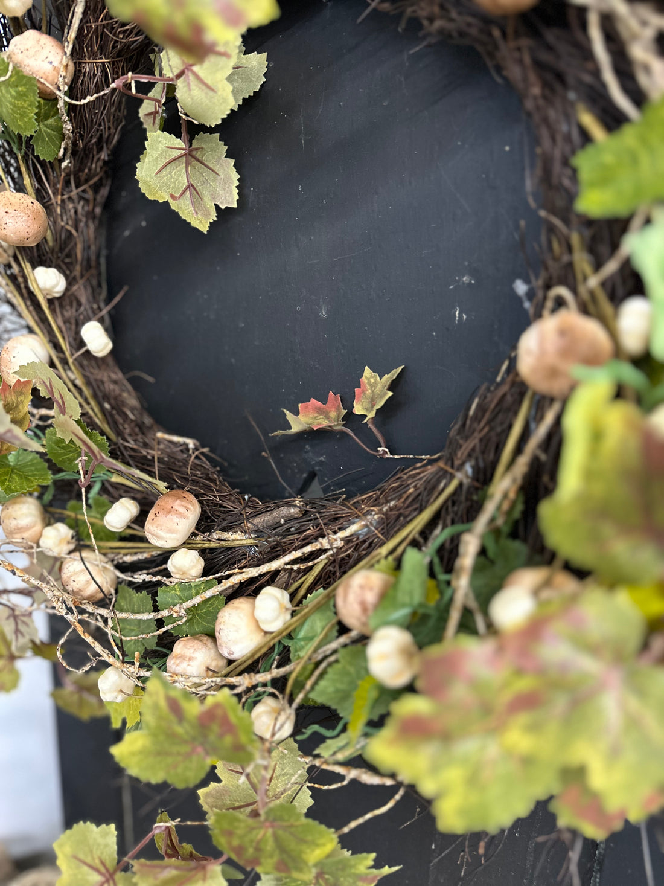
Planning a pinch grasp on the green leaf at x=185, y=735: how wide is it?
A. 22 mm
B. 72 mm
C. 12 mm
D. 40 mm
B
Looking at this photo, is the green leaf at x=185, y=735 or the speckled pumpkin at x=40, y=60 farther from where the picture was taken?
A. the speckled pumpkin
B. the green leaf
A
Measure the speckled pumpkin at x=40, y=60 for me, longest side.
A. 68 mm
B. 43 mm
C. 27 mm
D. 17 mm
B
